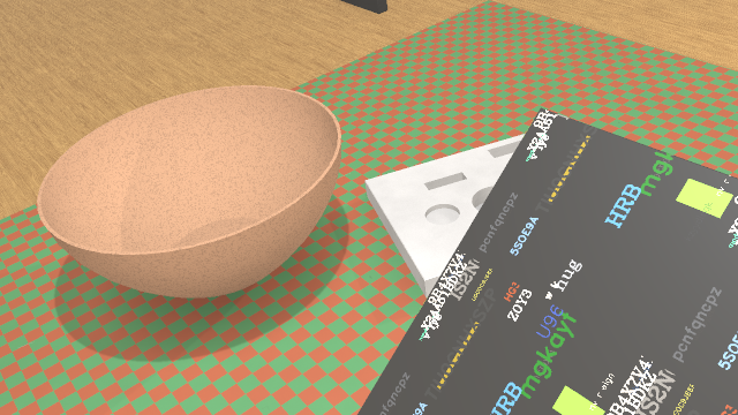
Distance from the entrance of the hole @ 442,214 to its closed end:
0.4 centimeters
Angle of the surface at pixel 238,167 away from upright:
39°
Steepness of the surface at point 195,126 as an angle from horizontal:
66°
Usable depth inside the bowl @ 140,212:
7.9 centimeters
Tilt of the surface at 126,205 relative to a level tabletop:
51°
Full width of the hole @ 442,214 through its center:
2.3 centimeters
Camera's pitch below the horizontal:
36°
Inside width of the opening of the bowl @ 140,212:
18.3 centimeters
